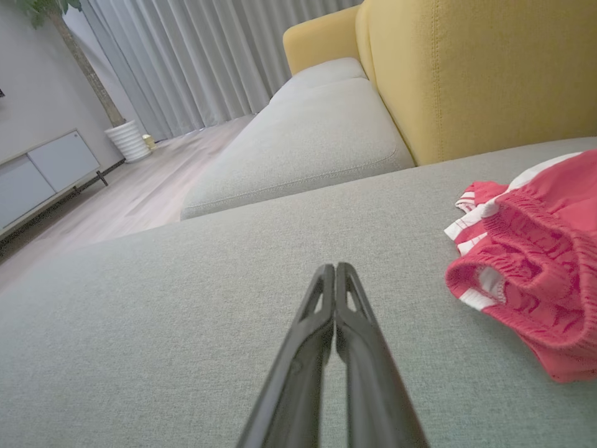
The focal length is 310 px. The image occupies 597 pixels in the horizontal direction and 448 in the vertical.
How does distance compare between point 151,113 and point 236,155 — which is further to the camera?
point 151,113

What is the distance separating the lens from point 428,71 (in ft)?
1.662

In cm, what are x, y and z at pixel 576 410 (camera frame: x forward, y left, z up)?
(14.0, -15.3, -10.3)

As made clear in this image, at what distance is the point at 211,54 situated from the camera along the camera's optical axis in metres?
3.597

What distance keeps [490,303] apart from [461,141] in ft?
1.420

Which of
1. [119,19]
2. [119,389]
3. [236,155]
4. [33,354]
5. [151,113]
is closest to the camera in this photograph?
[119,389]

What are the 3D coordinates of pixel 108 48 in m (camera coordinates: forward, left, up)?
(3.696, 2.097, 1.937)

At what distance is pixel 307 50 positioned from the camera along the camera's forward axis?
2668 millimetres

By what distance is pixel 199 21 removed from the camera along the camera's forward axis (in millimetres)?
3458

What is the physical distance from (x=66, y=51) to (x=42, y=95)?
628 millimetres

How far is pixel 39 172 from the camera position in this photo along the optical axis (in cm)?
232.2

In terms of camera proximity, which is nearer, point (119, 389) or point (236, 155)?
point (119, 389)

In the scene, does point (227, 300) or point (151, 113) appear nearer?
point (227, 300)

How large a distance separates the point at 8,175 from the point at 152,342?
2.551 m

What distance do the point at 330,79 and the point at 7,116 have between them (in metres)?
2.523

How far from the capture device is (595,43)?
41.9cm

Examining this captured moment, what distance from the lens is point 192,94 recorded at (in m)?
3.842

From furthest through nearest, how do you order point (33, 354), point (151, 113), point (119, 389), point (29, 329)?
point (151, 113), point (29, 329), point (33, 354), point (119, 389)

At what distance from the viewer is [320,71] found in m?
2.157

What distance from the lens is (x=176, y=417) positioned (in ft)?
0.736

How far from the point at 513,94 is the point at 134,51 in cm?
421.6

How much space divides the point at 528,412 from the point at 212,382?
216 mm

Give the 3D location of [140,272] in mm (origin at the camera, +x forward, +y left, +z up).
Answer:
(423, 208, -65)
